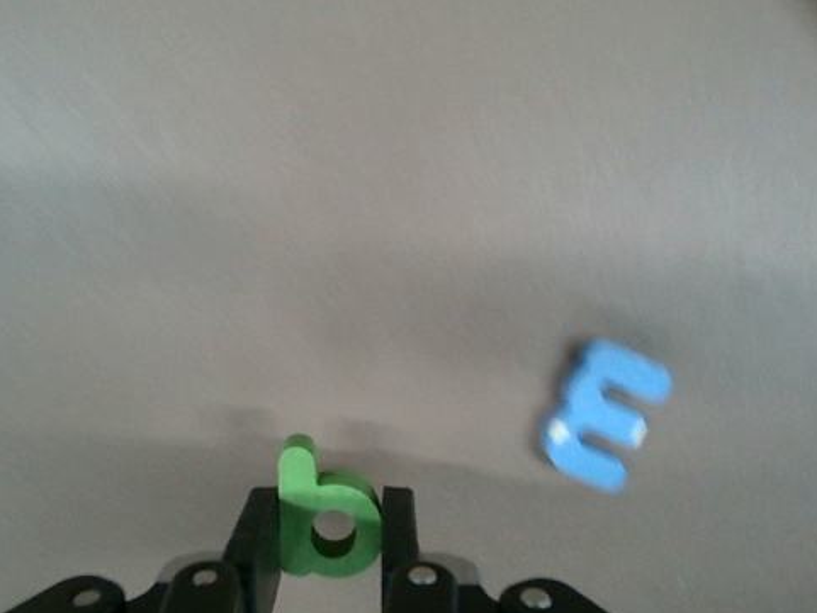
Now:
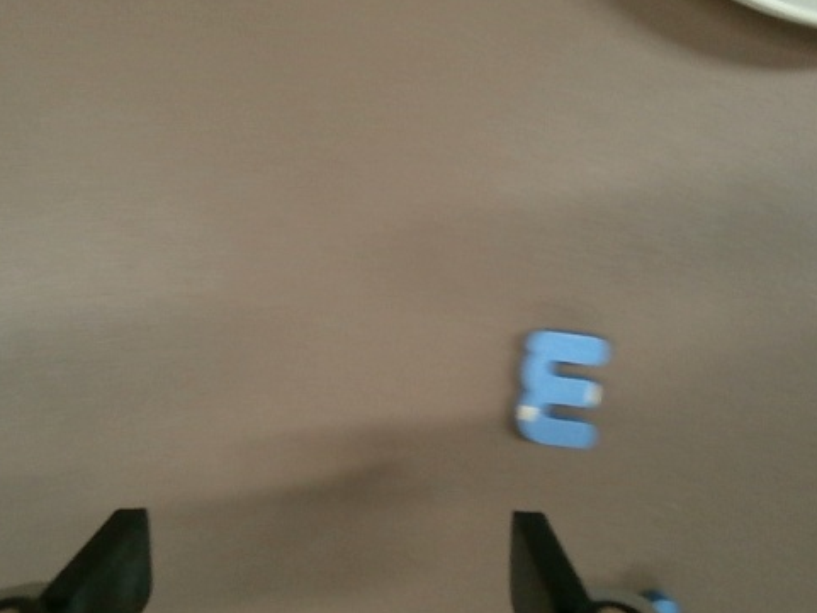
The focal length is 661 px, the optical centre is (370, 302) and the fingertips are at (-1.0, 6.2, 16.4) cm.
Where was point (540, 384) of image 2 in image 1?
[583, 403]
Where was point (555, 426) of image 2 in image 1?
[582, 454]
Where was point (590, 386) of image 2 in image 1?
[635, 422]
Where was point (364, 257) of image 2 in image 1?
[430, 197]
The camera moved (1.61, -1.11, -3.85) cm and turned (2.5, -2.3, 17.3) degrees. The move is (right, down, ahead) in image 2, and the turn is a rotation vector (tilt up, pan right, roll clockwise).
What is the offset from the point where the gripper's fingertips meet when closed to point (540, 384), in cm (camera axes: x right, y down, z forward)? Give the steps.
In image 1: (583, 403)
Lens distortion: small
With the camera's turn undone = (583, 403) rotated by (-2.5, 2.3, -17.3) degrees = (639, 360)
Parallax in x = 639 − 540 = 99 px
Pixels from centre = 639 − 370 = 269 px
Depth = (focal length × move right − pixels from centre × move ahead) / parallax = (661 × 1.61 − 269 × (-3.85)) / 99 = (1064.21 − (-1035.65)) / 99 = 2099.86 / 99 = 21.2 cm
Right of the camera = (x − centre x) × depth / focal length = (540 − 370) × 21.2 / 661 = 5.5 cm
Down from the camera = (y − centre y) × depth / focal length = (384 − 302) × 21.2 / 661 = 2.6 cm
From the fingertips = (right, down, depth) − fingertips = (5.5, 2.6, 21.2) − (-1.0, 6.2, 16.4) = (6.5, -3.6, 4.8) cm
Would closing now pinch that exact spot? no
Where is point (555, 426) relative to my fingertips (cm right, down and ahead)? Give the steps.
In image 1: (582, 454)
Lens distortion: small
With the camera's turn undone = (582, 454) rotated by (-2.5, 2.3, -17.3) degrees = (654, 411)
Parallax in x = 654 − 555 = 99 px
Pixels from centre = 654 − 370 = 284 px
Depth = (focal length × move right − pixels from centre × move ahead) / parallax = (661 × 1.61 − 284 × (-3.85)) / 99 = (1064.21 − (-1093.4)) / 99 = 2157.61 / 99 = 21.8 cm
Right of the camera = (x − centre x) × depth / focal length = (555 − 370) × 21.8 / 661 = 6.1 cm
Down from the camera = (y − centre y) × depth / focal length = (426 − 302) × 21.8 / 661 = 4.1 cm
From the fingertips = (right, down, depth) − fingertips = (6.1, 4.1, 21.8) − (-1.0, 6.2, 16.4) = (7.1, -2.1, 5.4) cm
Would closing now pinch that exact spot? no
